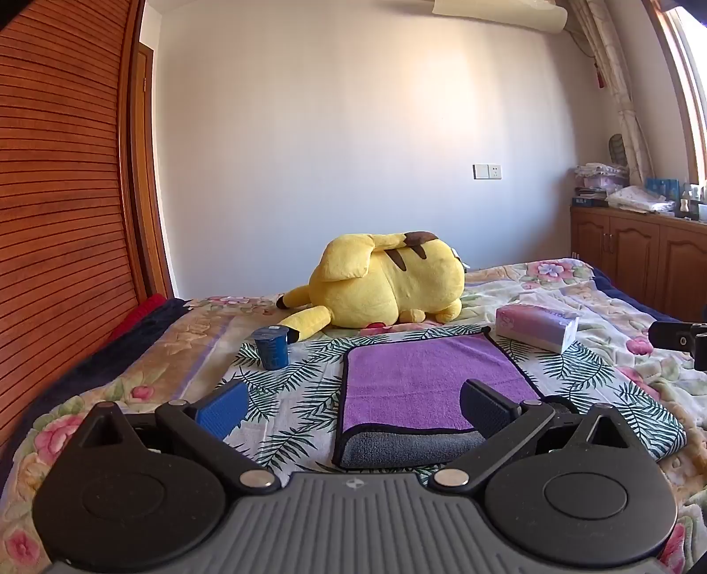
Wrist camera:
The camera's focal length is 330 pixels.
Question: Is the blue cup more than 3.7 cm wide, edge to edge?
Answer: yep

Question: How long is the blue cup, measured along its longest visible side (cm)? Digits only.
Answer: 8

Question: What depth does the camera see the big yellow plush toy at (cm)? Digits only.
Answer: 76

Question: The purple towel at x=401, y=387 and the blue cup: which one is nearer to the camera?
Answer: purple towel

